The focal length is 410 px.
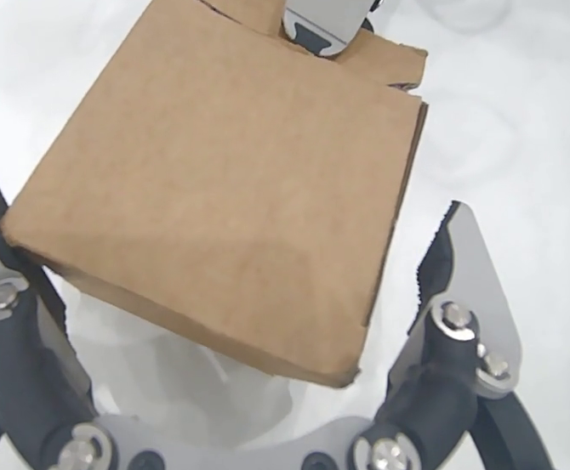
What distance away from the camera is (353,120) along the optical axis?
0.369 ft

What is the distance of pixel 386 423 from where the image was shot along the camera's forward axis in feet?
0.219

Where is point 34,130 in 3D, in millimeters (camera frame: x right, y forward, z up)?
(-111, 166, 46)

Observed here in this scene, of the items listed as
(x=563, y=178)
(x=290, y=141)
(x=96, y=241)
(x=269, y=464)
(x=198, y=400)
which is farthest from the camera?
(x=563, y=178)

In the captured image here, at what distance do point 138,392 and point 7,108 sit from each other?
0.136 metres

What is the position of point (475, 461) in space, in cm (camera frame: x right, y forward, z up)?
(7.3, 17.2, -8.8)

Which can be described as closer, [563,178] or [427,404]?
[427,404]

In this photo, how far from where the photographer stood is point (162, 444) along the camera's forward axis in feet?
0.208

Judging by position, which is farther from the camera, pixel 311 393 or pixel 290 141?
pixel 311 393

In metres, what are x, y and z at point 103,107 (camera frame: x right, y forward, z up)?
(-0.046, 0.097, 0.032)

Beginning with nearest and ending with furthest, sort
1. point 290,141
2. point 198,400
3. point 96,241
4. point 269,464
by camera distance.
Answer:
point 269,464, point 96,241, point 290,141, point 198,400

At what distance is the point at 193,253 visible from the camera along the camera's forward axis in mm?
91

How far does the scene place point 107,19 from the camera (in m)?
0.188

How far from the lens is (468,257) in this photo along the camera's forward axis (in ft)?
0.346

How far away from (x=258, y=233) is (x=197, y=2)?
7.4cm

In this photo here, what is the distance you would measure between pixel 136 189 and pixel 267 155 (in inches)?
1.34

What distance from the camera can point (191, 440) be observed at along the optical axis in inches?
5.93

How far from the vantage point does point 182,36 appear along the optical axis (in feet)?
0.359

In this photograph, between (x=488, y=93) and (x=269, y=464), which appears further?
(x=488, y=93)

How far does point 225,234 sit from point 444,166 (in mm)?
154

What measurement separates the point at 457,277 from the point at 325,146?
1.76 inches

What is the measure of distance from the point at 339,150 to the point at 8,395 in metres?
0.089

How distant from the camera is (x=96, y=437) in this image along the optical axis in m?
0.061
